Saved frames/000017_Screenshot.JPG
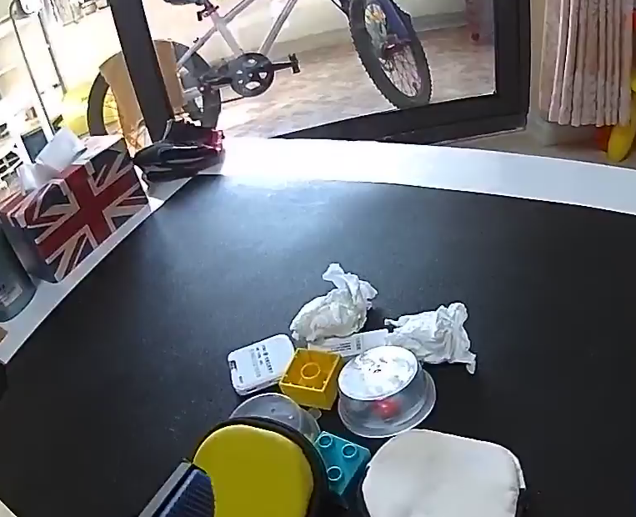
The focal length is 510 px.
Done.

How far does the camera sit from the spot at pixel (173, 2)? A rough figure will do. ~1.5 m
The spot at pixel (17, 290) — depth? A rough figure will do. ~0.5 m
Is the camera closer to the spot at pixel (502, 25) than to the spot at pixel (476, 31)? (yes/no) yes
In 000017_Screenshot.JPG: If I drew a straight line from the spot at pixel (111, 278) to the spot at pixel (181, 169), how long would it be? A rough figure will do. ~0.2 m
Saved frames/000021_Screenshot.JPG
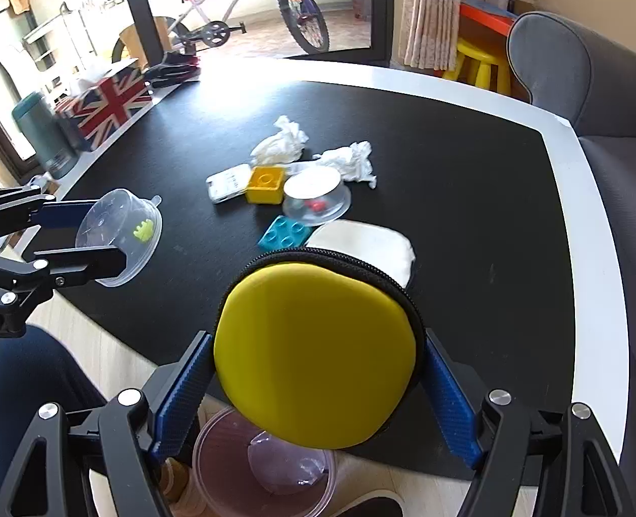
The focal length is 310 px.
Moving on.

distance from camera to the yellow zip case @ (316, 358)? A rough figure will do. ~0.1 m
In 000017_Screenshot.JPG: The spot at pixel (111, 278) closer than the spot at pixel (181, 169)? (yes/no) yes
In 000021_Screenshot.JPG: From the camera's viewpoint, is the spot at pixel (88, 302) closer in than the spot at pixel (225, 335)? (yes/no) no
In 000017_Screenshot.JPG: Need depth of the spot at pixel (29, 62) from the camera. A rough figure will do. ~2.6 m
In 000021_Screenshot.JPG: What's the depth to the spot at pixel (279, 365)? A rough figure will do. ~0.1 m
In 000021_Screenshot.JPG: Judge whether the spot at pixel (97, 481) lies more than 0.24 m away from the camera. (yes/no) yes
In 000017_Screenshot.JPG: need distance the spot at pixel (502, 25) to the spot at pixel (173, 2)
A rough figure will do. ~1.1 m
